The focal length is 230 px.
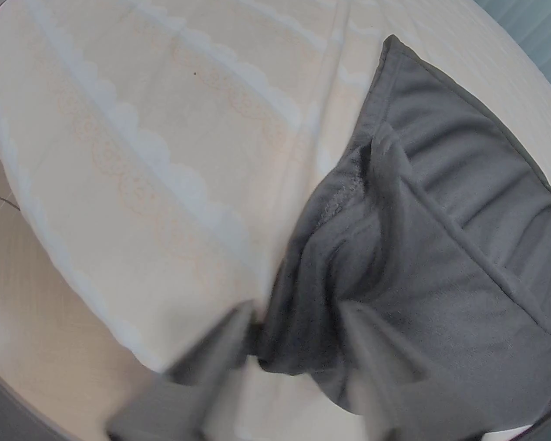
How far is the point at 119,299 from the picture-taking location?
0.097m

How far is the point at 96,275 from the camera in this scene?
0.096 metres

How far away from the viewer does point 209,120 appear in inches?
4.62

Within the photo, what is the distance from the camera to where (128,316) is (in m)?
0.096

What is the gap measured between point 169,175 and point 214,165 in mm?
23

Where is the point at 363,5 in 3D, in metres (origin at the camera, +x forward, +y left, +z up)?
(0.186, -0.103, 0.259)

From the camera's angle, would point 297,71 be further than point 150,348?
Yes

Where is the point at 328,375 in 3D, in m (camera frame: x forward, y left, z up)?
(0.118, -0.029, -0.092)

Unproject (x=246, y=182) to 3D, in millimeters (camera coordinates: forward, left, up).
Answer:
(115, 15, 19)

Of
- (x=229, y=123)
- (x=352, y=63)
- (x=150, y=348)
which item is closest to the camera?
(x=150, y=348)

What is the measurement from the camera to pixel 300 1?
0.539 feet

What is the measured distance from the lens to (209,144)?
0.376ft

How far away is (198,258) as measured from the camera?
4.11 inches

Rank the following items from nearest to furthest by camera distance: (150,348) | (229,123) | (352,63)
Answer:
1. (150,348)
2. (229,123)
3. (352,63)

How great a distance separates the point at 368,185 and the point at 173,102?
13.4cm

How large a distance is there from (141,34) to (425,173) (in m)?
0.233

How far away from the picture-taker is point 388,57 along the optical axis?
153 mm

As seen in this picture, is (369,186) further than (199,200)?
Yes

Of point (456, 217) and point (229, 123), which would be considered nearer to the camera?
point (229, 123)

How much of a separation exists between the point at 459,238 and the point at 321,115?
0.486 ft

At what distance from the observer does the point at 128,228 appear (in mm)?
101

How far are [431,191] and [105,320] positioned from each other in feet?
0.695
